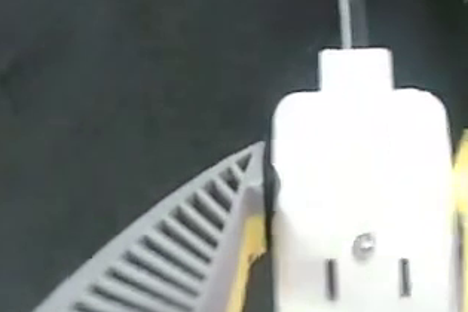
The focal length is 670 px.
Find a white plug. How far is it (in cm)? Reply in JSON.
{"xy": [364, 210], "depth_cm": 11.8}
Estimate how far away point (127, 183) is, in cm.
16.1
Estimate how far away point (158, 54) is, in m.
0.157
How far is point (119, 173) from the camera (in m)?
0.160
